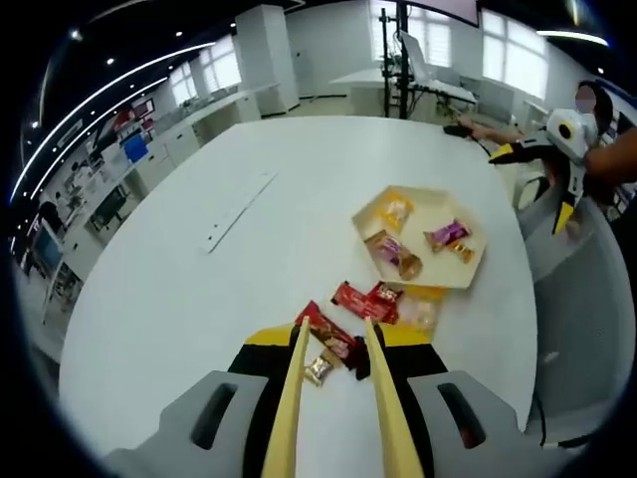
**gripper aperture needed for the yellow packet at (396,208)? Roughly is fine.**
4 centimetres

